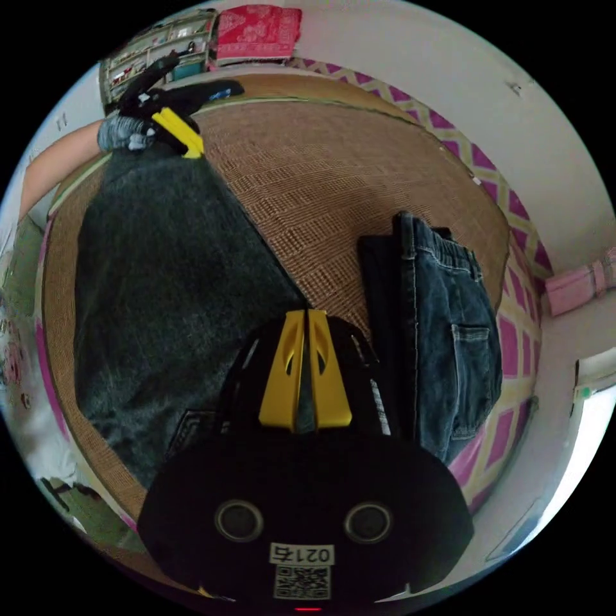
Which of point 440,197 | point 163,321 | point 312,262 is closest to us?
point 163,321

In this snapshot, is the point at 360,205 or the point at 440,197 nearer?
the point at 360,205

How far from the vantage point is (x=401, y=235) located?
10.00 inches

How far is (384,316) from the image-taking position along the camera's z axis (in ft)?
0.866

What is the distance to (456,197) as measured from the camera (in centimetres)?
55.4

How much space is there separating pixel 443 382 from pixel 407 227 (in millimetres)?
244

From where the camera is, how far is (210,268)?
9.26 inches

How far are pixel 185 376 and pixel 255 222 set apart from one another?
10.08 inches

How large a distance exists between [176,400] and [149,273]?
19.3 centimetres

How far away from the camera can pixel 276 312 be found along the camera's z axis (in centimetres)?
24.0

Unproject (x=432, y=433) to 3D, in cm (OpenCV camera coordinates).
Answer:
(17.9, 17.5, 19.5)

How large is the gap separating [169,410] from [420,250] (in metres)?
0.426

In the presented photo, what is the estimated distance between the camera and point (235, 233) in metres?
0.255

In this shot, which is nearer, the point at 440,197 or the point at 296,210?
the point at 296,210

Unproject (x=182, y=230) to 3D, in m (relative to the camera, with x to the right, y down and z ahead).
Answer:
(-0.210, -0.136, 0.239)

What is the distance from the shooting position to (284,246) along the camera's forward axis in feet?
0.915

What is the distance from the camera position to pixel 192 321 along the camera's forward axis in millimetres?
216

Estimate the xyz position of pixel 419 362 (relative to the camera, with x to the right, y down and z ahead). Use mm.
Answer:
(150, 68, 217)

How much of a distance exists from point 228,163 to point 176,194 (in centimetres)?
13.8

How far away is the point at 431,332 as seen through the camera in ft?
0.723

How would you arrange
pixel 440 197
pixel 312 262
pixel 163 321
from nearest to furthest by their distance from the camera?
pixel 163 321 < pixel 312 262 < pixel 440 197

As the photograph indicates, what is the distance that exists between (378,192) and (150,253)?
1.675ft

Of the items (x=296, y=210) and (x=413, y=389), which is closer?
(x=413, y=389)
